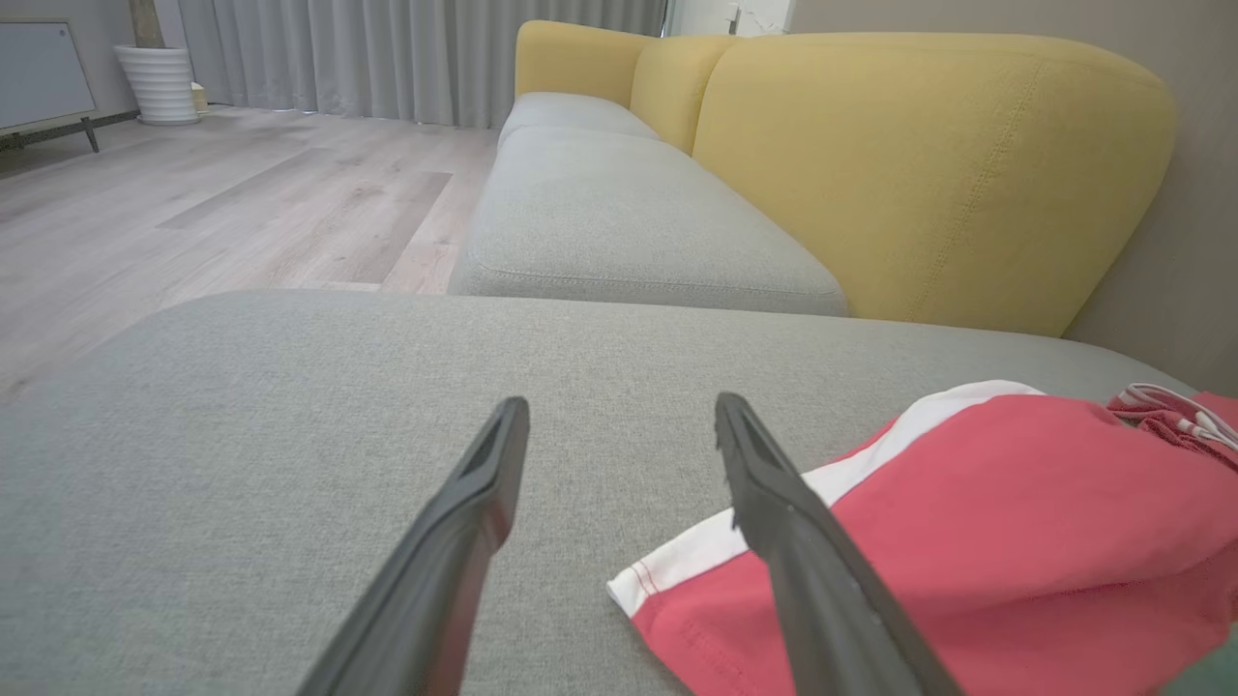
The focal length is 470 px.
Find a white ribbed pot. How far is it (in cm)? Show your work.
Pixel: (157, 66)
Endpoints: (131, 88), (190, 77)
Apparent span = √((190 - 131)² + (88 - 77)²) = 60 px
Actual span ≈ 29.1 cm
Distance from the camera = focal length × actual span / apparent span = 470 × 29.1 / 60 = 227.9 cm
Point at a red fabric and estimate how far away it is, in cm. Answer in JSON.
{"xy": [1042, 528], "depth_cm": 18.2}
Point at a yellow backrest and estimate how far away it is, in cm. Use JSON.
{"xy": [952, 156], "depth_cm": 58.1}
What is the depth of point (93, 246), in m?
1.20
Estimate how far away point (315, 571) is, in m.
0.20
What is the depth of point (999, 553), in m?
0.18
